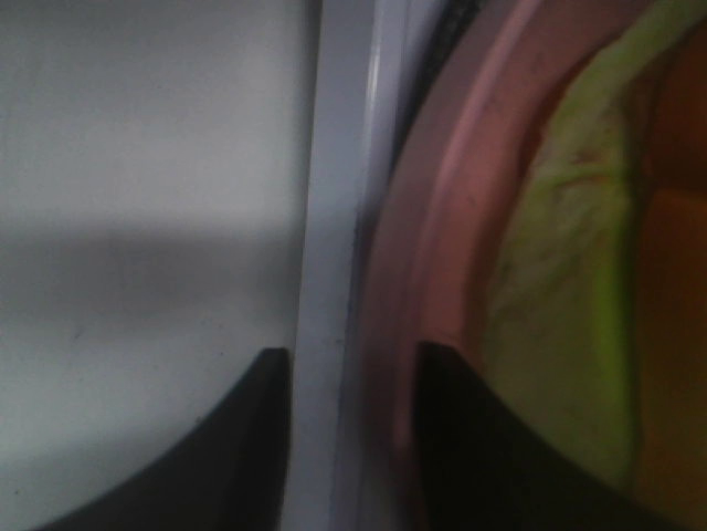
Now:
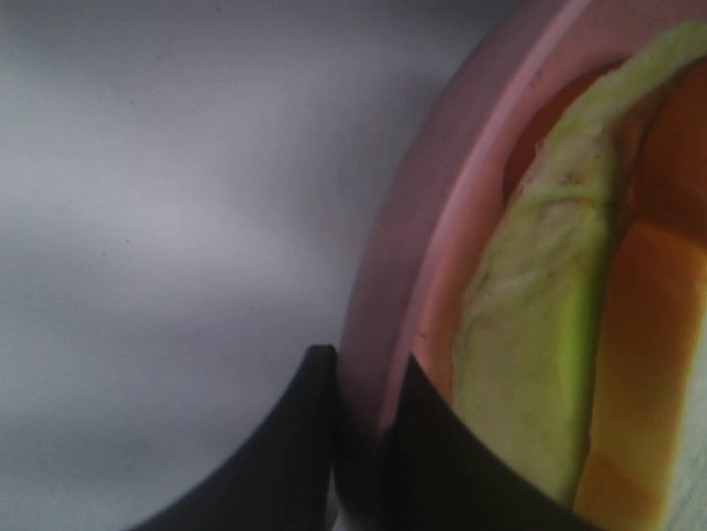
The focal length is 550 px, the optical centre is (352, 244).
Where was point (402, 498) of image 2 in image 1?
on the gripper
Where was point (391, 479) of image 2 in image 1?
on the gripper
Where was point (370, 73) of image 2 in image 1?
out of view
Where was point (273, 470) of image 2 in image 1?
on the gripper
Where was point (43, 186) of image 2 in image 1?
out of view
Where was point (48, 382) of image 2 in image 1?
out of view
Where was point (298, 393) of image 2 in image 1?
on the gripper
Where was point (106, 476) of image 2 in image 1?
out of view
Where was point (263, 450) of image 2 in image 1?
on the gripper
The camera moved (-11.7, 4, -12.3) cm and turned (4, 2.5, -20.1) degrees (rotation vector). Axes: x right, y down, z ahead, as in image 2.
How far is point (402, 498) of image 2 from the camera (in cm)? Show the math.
In image 1: it moves with the camera, so can't triangulate
Depth ≈ 7.8 cm
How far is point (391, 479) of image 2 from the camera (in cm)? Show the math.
In image 1: it moves with the camera, so can't triangulate
Depth ≈ 8.8 cm
